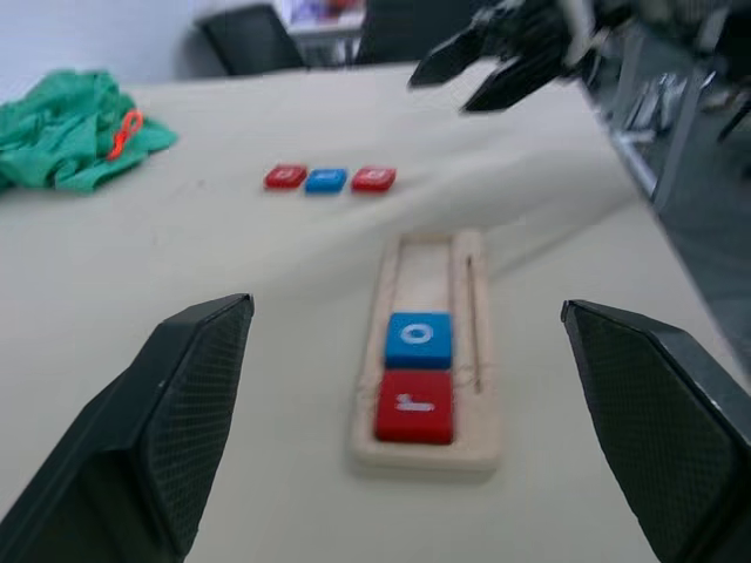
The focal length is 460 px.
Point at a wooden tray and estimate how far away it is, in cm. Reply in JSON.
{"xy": [431, 272], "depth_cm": 25.9}
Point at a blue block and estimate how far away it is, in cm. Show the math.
Pixel: (418, 339)
Endpoints: (386, 340), (451, 340)
Span in pixels = 451 - 386 = 65 px
True span: about 2.9 cm
Depth = focal length * true span / span in pixels = 460 * 2.9 / 65 = 20.5 cm
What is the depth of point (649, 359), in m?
0.072
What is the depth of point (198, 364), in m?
0.071
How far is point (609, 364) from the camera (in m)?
0.084
